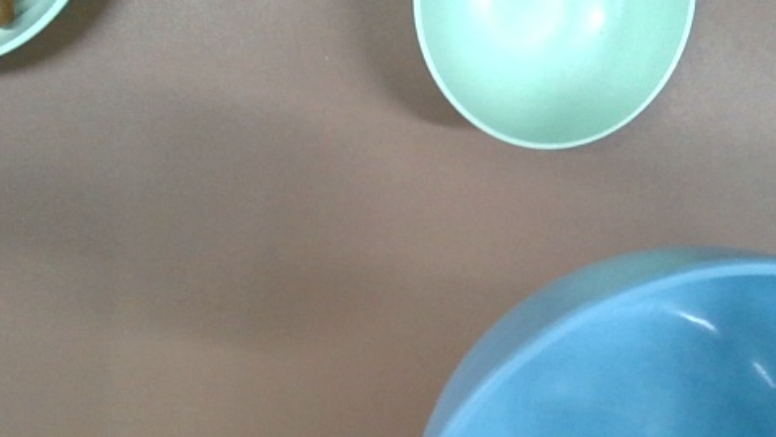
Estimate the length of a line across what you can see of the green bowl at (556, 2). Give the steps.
Physical size ≈ 13.3 cm
Opposite edges: (416, 22), (690, 22)
Size in the image = 690 − 416 = 274 px
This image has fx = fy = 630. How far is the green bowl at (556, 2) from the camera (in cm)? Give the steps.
Distance = focal length × physical size / size in the image = 630 × 13.3 / 274 = 30.6 cm
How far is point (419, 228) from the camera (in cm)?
38.0
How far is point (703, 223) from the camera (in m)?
0.404
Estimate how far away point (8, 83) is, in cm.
32.2
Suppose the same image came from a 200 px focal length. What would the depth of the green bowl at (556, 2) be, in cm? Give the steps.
Distance = focal length × physical size / size in the image = 200 × 13.3 / 274 = 9.7 cm
